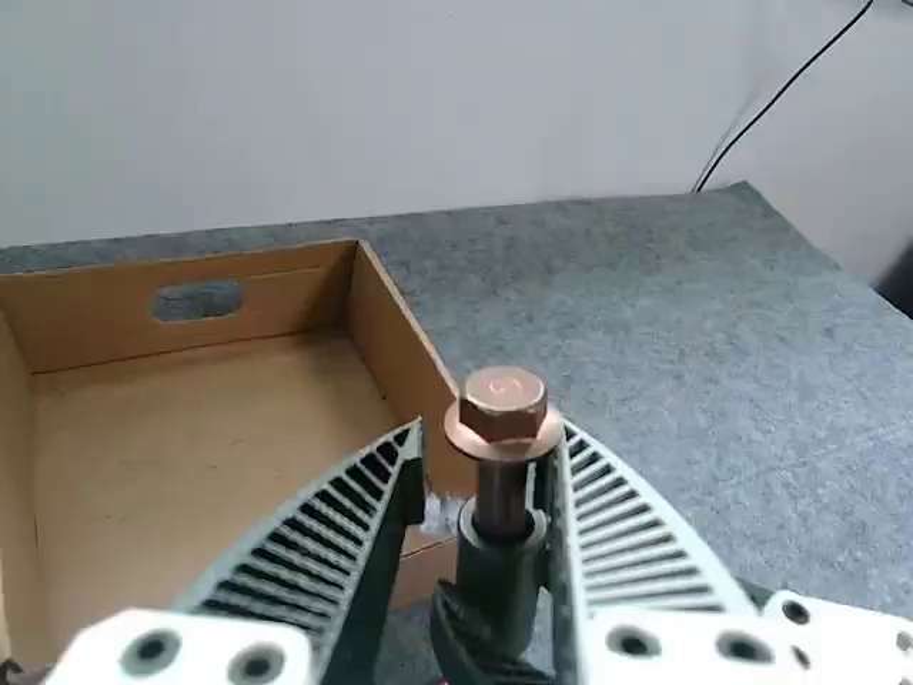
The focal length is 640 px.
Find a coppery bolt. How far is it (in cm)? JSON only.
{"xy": [502, 403], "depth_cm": 10.7}
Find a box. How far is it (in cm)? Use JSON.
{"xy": [153, 434], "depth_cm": 32.2}
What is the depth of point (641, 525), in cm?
9.2
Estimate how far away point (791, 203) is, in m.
0.773
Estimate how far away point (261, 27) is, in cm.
39.2
